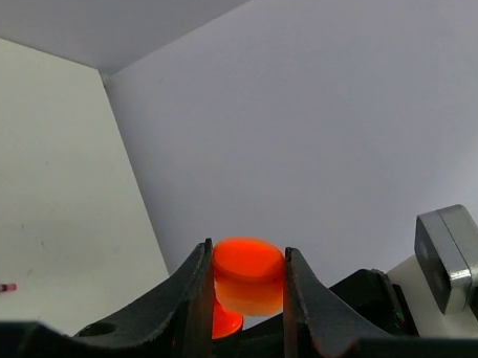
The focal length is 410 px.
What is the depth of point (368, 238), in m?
0.757
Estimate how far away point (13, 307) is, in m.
0.506
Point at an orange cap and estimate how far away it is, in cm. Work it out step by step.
Position in the image: (247, 263)
Endpoints: (248, 238), (248, 314)
Size in pixels = 314 - 238 = 76 px
Real size: about 2.7 cm
Distance from the camera = focal length * real size / size in pixels = 410 * 2.7 / 76 = 14.6 cm
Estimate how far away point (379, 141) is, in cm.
73.5
